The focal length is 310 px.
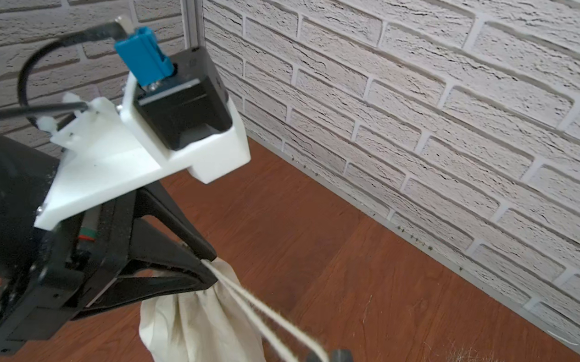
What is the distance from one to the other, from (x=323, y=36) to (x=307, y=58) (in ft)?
0.196

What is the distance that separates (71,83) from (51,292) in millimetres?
679

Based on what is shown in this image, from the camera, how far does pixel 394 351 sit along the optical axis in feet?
1.518

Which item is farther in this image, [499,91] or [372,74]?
[372,74]

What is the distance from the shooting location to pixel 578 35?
0.352 metres

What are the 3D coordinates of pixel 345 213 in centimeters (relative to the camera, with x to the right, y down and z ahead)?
(12.3, 6.7, 66.2)

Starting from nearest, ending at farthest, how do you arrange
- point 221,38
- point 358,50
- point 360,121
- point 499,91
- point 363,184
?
point 499,91, point 358,50, point 360,121, point 363,184, point 221,38

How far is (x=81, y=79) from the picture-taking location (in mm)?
693

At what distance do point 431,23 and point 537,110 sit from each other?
20.0cm

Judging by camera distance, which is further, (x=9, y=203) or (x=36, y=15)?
(x=36, y=15)

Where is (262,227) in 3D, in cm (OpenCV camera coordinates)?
(-4.9, 8.6, 61.3)

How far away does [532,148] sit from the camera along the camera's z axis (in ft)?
1.435

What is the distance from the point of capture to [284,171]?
742 millimetres

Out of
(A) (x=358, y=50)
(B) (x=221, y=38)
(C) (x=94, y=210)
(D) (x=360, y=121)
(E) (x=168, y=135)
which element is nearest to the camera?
(E) (x=168, y=135)

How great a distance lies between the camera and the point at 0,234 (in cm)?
14.3

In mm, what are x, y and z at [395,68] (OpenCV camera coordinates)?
(188, -185, 530)

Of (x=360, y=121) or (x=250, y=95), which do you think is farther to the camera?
(x=250, y=95)

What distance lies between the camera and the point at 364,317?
500 mm

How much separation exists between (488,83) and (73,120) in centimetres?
50.7

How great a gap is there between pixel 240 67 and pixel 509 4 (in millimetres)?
576

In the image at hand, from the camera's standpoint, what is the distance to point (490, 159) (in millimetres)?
486

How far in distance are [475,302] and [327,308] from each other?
0.289 metres

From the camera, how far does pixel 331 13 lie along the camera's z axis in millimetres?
568
